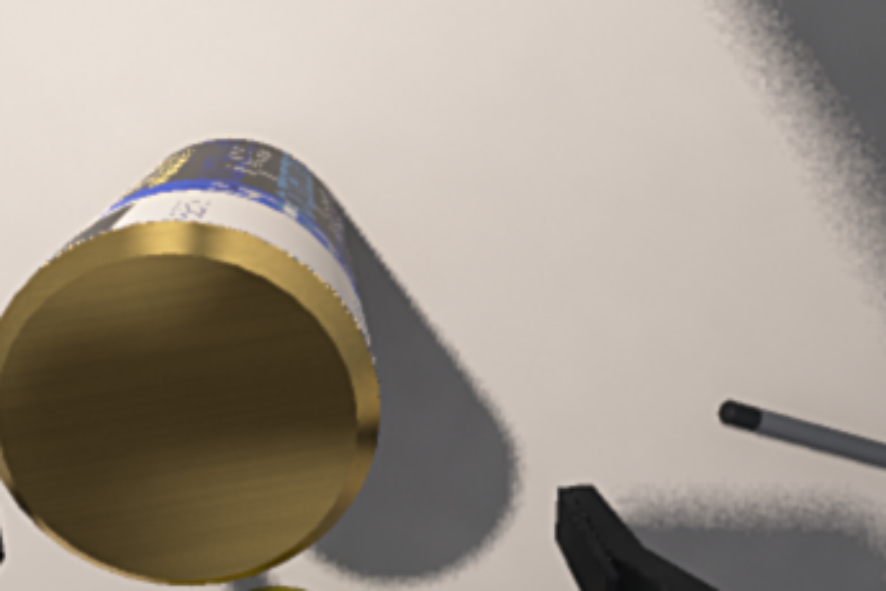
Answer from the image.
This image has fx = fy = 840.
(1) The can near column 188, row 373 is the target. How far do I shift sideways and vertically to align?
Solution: 1.3 centimeters to the left and 3.8 centimeters up.
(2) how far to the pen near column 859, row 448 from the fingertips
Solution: Around 21.1 centimeters.
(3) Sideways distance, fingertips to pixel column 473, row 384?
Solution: 5.7 centimeters to the right.
